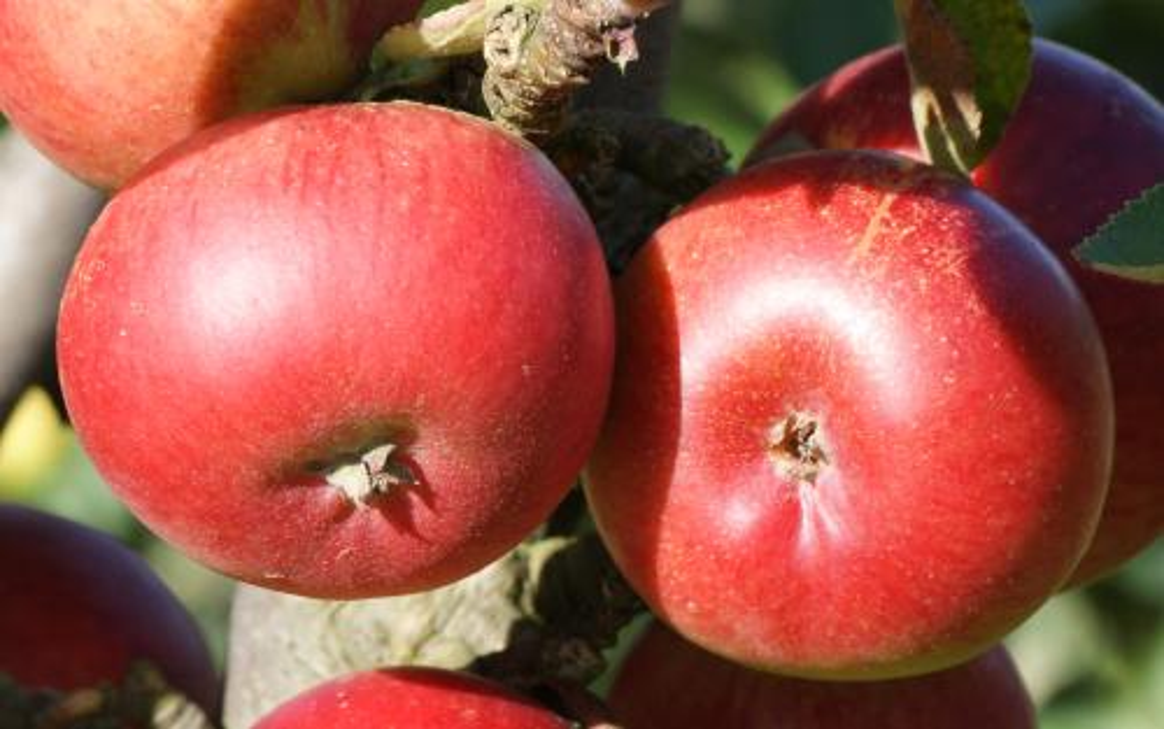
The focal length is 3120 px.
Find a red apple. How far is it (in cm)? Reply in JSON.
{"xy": [343, 348], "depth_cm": 41.4}
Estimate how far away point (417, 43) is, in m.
0.458
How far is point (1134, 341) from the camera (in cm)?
49.3
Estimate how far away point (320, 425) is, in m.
0.421
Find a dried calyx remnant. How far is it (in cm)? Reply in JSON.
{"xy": [371, 473], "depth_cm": 42.6}
